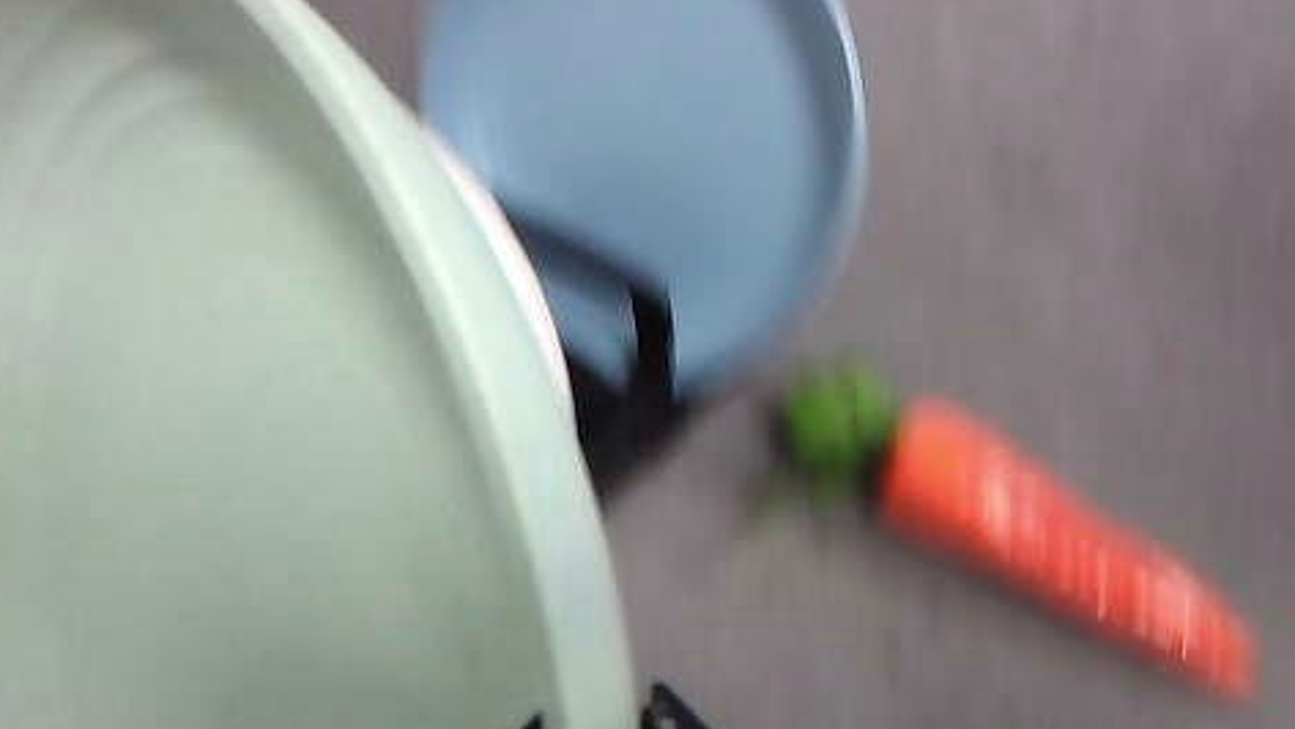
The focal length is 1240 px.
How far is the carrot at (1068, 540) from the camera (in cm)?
45.5
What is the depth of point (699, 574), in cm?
48.2
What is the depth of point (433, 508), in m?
0.14
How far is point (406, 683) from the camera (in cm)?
14.6
